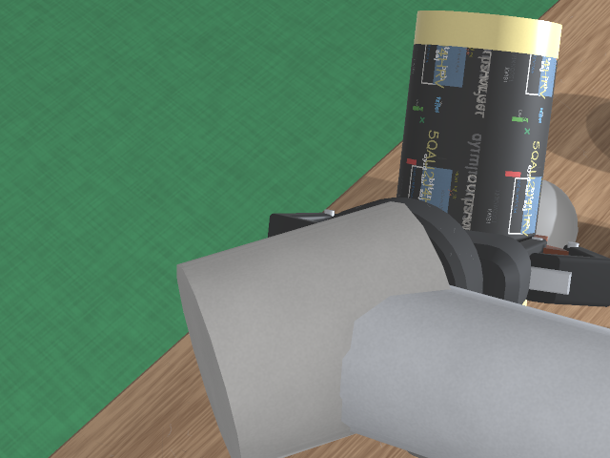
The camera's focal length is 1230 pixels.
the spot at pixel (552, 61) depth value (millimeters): 544
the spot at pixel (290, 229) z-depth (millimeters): 509
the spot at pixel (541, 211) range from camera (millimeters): 808
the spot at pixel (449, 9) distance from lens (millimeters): 2082
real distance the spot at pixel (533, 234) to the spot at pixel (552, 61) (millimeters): 78
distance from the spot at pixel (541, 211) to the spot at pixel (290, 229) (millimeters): 340
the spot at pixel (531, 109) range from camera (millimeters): 538
